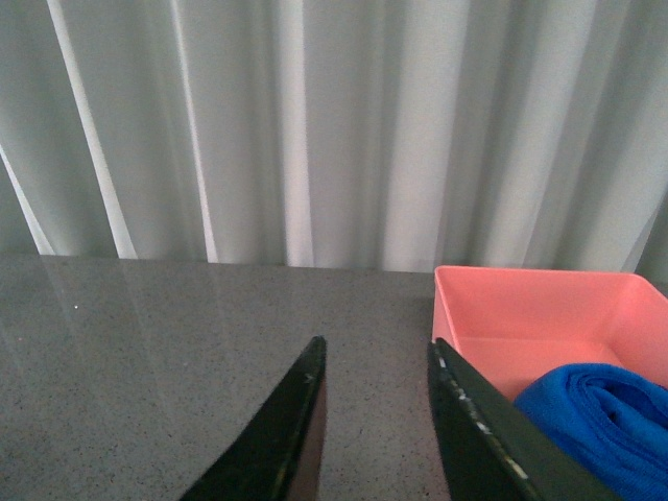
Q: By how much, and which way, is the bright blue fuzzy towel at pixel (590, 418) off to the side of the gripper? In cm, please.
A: right by 20.2 cm
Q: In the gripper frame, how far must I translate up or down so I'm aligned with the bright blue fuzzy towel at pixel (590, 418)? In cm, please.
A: down by 21.6 cm
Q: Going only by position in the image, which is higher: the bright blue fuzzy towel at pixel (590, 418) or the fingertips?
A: the fingertips
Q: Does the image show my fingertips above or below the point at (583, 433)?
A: above
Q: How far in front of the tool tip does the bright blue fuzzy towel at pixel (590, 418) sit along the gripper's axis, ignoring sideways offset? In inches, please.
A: 6.0 in
